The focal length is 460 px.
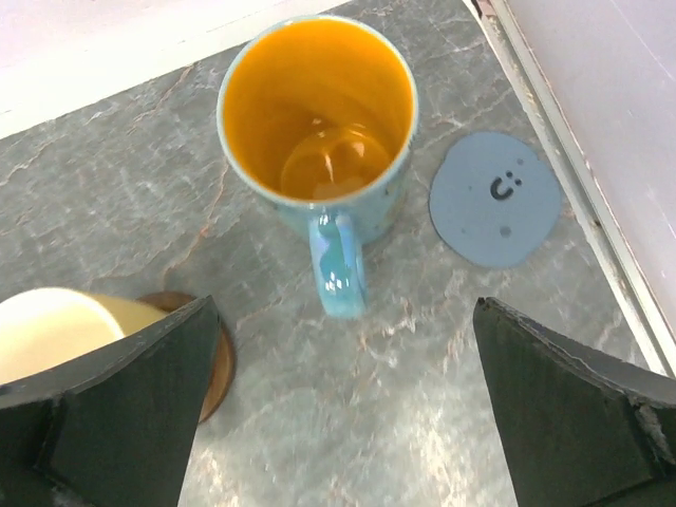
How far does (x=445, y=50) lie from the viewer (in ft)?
1.029

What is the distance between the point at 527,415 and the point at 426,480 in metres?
0.193

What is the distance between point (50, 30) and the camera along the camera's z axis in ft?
0.987

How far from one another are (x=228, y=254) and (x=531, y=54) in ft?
0.858

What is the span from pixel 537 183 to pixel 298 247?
0.161 meters

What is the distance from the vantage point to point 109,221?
1.032ft

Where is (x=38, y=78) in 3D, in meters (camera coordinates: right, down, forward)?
(-0.215, -0.125, 0.331)

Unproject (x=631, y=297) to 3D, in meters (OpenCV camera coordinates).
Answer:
(0.203, 0.031, 0.309)

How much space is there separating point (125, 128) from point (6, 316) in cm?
17.4

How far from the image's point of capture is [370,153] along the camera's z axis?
0.298 metres

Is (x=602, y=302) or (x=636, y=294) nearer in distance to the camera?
(x=602, y=302)

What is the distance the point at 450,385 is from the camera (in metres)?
0.279

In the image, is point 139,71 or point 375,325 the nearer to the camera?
point 375,325

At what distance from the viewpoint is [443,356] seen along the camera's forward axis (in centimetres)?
28.2

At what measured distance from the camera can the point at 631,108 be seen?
0.887 ft

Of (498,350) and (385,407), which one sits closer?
(498,350)

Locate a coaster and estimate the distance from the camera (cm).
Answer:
[494, 198], 29.3 cm

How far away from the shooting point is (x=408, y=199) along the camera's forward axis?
0.299m
